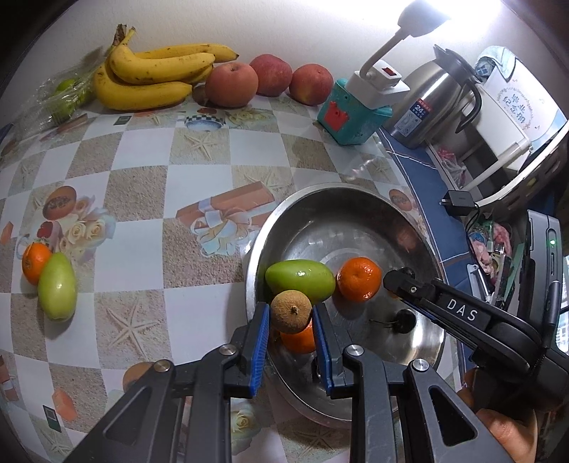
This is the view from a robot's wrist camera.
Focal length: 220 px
[request] Distance of the spot at (244, 266) relative to the small brown round fruit at (291, 311)? Use centimeters. Answer in a sentence.
[reply] It comes to 7.7cm.
[request] Distance of the spot at (291, 430) relative to the dark fruit at (404, 321)? Use centimeters. Answer in a sentence.
[reply] It comes to 15.7cm.
[request] Distance of the teal box at (350, 114) relative to the steel bowl at (341, 194)? Use centimeters. Answer in a sentence.
[reply] It comes to 14.0cm.
[request] Distance of the spot at (341, 375) relative to the spot at (237, 421)? Use centimeters. Answer in a sentence.
[reply] It comes to 12.5cm.
[request] Distance of the spot at (349, 357) relative to the spot at (164, 107)? Use centimeters. Answer in a sentence.
[reply] It comes to 33.1cm.
[request] What's the z-distance of the small brown round fruit at (291, 311) from the camera? Use centimeters. Tell me briefly.
[reply] Looks like 11.8cm.
[request] Of the teal box at (350, 114) and the steel bowl at (341, 194), which has the smaller depth? Tell me briefly.
[reply] The steel bowl.
[request] The dark fruit at (404, 321) or the spot at (291, 430): which one is farther away from the camera? Answer in a sentence.
[reply] My answer is the dark fruit at (404, 321).
